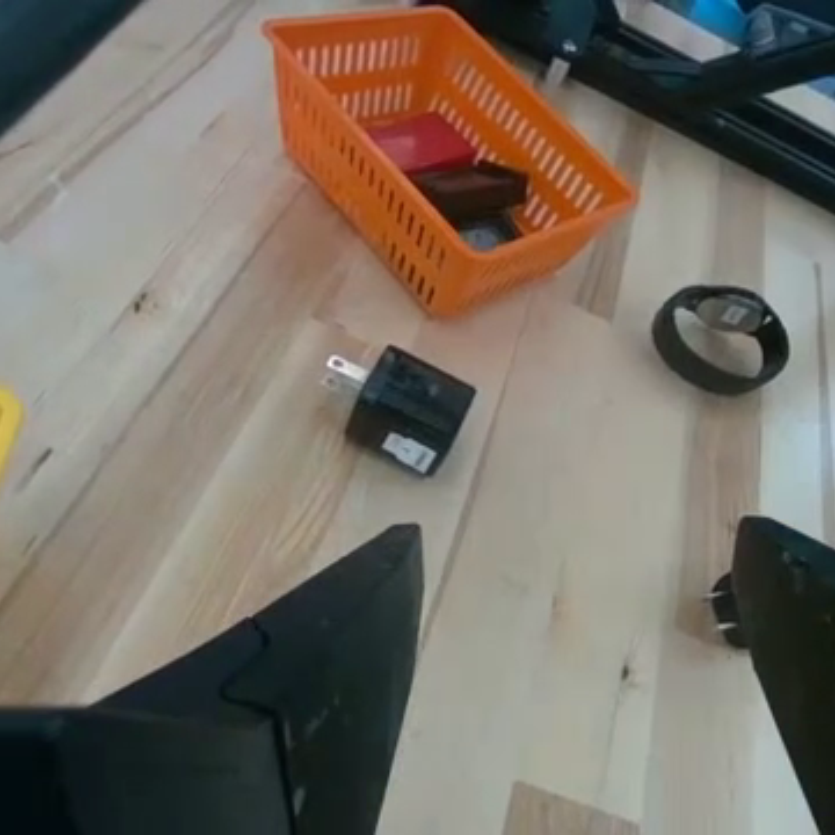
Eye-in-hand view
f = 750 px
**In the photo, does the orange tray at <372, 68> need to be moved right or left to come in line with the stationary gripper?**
right

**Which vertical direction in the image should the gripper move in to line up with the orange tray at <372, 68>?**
up

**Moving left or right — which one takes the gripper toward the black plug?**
left

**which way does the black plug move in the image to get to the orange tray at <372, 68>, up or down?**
up

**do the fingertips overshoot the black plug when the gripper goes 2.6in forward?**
nope

